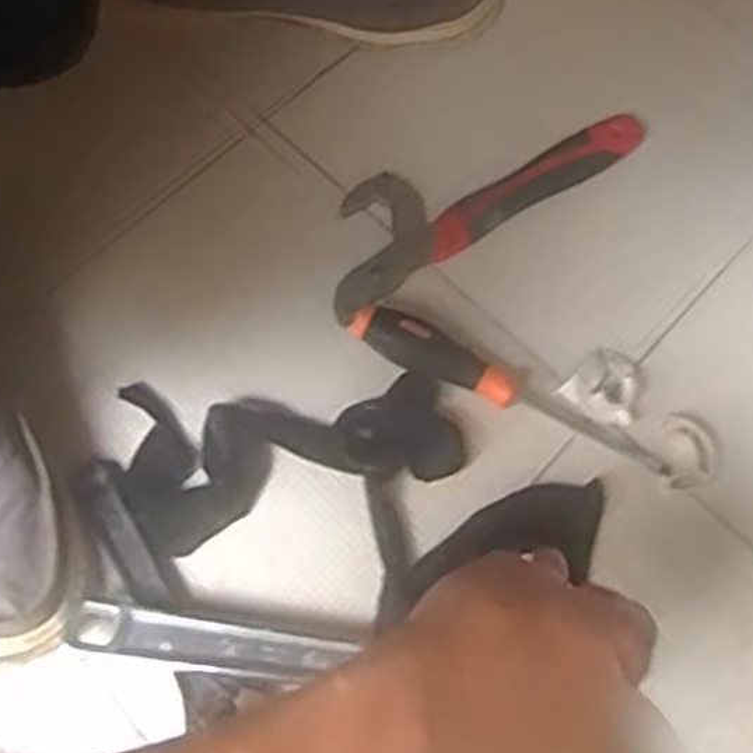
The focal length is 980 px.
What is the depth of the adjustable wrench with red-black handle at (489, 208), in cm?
65.5
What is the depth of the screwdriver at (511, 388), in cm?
58.4
